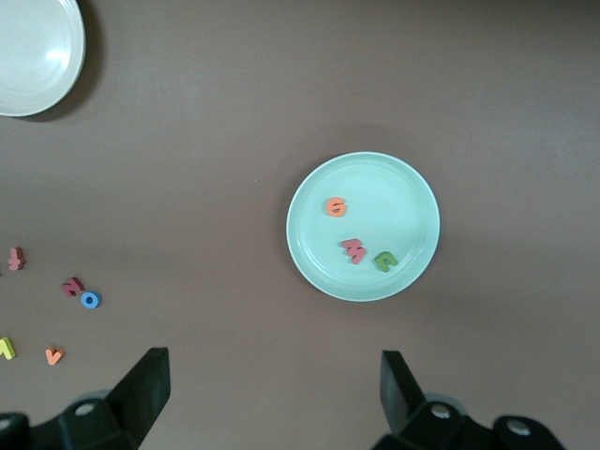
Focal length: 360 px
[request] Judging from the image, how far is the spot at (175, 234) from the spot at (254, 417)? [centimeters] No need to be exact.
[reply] 31 centimeters
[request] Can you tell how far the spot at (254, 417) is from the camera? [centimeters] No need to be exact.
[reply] 56 centimeters
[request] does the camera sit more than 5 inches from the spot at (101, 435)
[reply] no
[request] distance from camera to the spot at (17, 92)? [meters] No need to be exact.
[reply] 0.47 meters
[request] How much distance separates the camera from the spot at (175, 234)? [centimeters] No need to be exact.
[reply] 51 centimeters
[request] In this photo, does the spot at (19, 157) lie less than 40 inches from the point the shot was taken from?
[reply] yes
